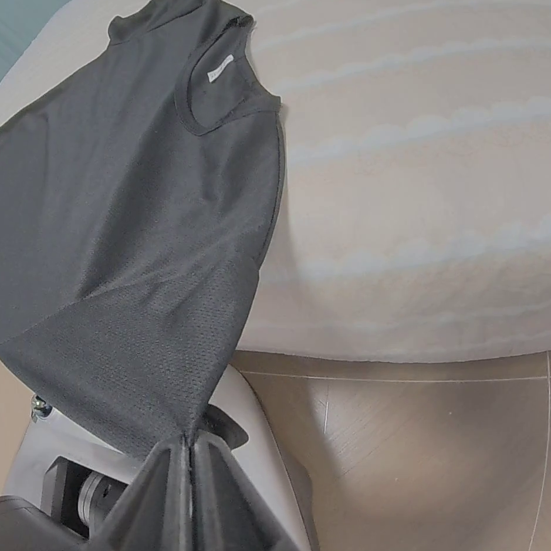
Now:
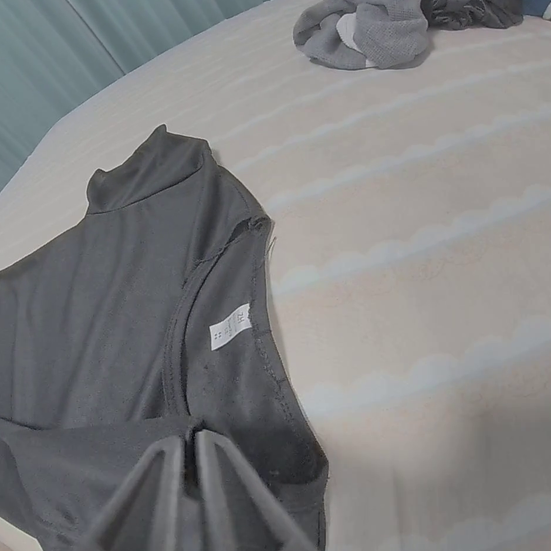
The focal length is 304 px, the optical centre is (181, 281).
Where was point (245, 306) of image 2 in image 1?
[233, 55]
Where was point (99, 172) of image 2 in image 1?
[118, 18]
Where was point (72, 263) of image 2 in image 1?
[97, 77]
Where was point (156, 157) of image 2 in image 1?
[167, 3]
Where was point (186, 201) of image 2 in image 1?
[193, 21]
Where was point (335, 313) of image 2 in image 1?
[292, 52]
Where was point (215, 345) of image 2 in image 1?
[212, 77]
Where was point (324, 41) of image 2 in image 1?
out of view
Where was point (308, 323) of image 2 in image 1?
[274, 58]
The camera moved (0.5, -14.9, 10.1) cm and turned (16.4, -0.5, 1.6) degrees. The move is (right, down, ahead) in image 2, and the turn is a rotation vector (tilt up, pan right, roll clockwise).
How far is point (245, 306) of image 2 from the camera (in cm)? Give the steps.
In image 1: (233, 55)
Lens distortion: too large to triangulate
Depth by eye ≈ 18.7 cm
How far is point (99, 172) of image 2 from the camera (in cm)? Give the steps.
In image 1: (118, 18)
Lens distortion: too large to triangulate
Depth by eye ≈ 41.4 cm
